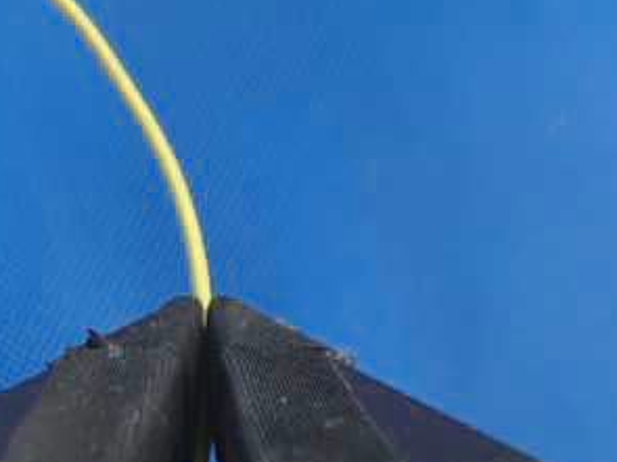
> How far away from the viewer does pixel [136, 24] sit in metres? Answer in JSON.
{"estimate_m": 0.237}
> How far off is pixel [28, 176] from whoever took this picture in metres? Answer in JSON.
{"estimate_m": 0.220}
> how far is pixel [26, 15] from pixel [136, 24] in real life
In metres, please. Answer in JSON.
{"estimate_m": 0.020}
